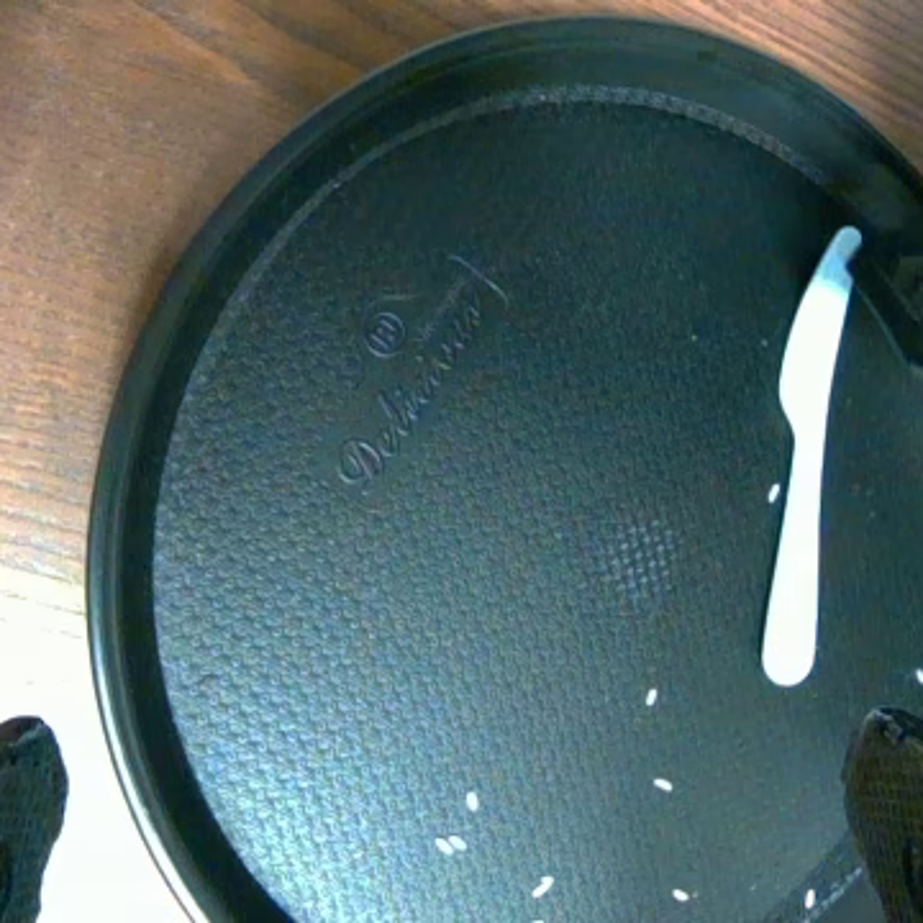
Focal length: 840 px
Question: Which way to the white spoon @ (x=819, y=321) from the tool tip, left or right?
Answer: right

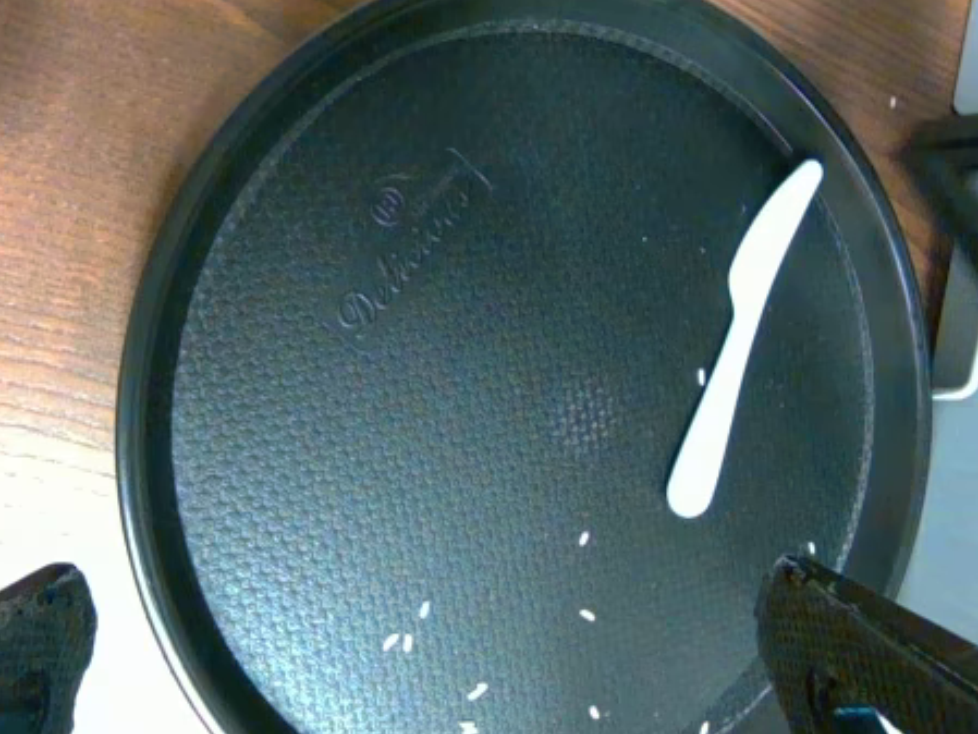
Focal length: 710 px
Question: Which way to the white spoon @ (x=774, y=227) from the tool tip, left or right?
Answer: right

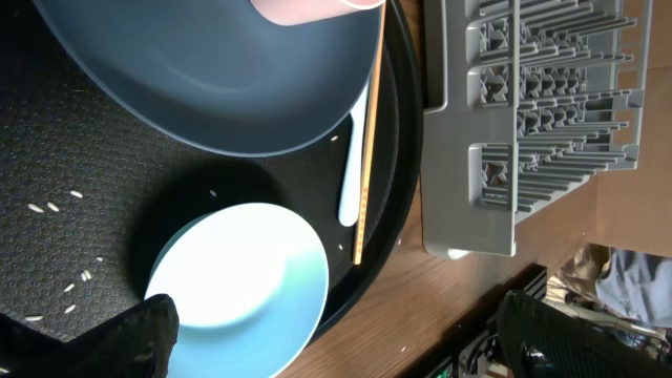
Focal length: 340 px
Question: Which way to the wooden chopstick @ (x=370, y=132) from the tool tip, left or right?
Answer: right

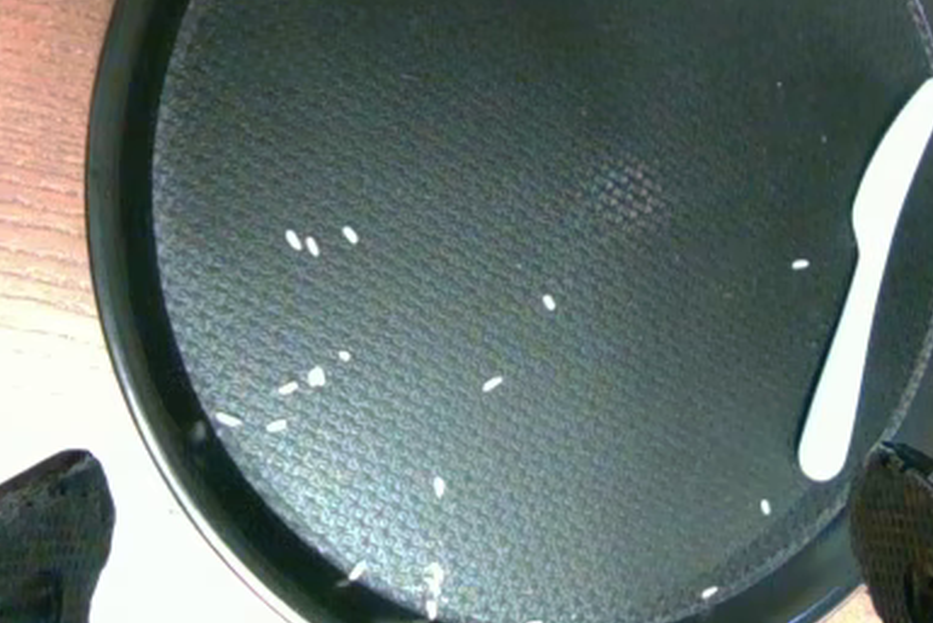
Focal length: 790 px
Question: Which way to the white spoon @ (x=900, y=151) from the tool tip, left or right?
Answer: right

